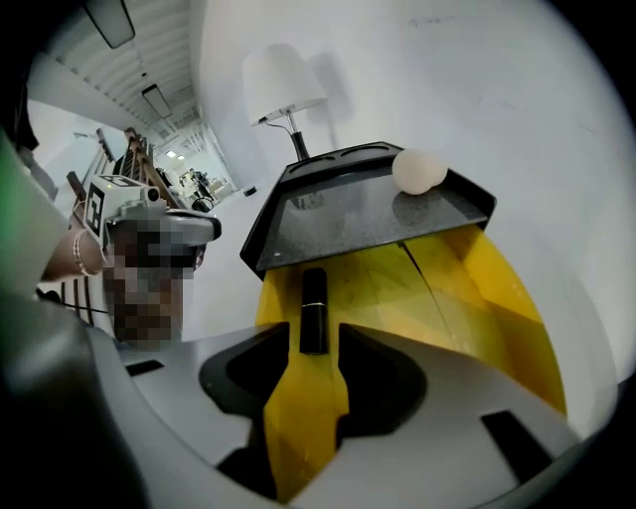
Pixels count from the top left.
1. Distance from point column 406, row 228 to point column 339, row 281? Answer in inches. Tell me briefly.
3.3 in or so.
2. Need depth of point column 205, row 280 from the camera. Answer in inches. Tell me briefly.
Looks like 9.2 in.
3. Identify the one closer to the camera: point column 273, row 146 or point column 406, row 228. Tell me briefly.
Going with point column 406, row 228.
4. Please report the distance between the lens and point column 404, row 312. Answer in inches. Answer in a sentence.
The camera is 4.4 in from point column 404, row 312.
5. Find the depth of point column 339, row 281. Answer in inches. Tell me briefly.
Depth: 6.0 in.
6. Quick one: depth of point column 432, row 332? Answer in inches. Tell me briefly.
Around 3.7 in.
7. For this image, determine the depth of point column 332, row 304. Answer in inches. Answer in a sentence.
I'd estimate 5.5 in.
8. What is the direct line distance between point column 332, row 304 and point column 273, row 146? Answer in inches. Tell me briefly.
Estimated: 36.6 in.
